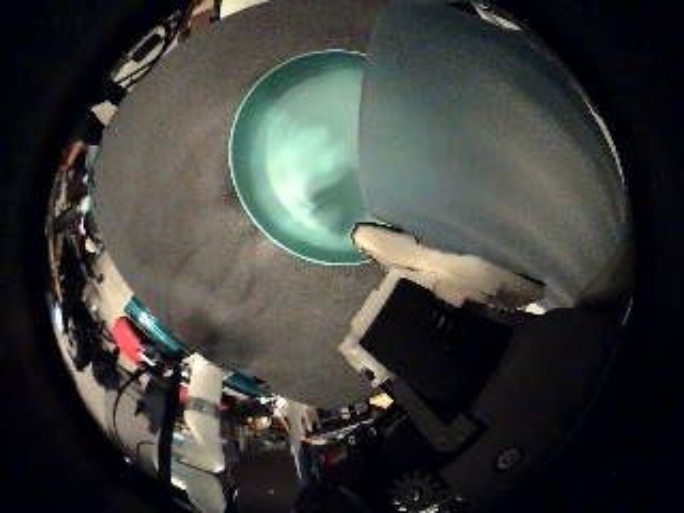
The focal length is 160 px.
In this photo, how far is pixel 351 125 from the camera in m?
0.15

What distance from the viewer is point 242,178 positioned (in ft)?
0.39

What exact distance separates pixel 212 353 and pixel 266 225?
0.911ft

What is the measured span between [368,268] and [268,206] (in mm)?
151

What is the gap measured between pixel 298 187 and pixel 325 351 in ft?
0.88

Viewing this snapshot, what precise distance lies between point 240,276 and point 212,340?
0.487 ft

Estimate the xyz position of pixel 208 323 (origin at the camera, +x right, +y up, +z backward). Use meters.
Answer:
(-0.205, -0.111, -0.199)

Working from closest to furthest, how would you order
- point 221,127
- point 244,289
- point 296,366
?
point 221,127, point 244,289, point 296,366

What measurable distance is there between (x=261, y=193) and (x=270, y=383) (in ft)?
1.20

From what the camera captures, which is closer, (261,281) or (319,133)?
(319,133)

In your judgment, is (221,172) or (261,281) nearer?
(221,172)

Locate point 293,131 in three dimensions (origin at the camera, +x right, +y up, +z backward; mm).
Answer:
(-48, 126, -143)

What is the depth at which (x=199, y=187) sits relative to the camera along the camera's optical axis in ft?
0.47

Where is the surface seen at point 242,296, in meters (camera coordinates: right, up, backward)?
(-0.132, -0.059, -0.199)

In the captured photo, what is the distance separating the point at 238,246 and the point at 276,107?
0.526 feet

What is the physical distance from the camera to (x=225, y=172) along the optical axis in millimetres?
148

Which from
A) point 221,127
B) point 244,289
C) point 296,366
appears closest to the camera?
point 221,127

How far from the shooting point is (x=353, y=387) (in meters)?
0.33

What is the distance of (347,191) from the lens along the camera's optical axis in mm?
177

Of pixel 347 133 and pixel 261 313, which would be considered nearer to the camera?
pixel 347 133

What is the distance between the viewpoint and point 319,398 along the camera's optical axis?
0.33m

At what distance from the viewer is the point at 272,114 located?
125 mm

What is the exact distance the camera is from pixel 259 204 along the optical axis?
138 millimetres
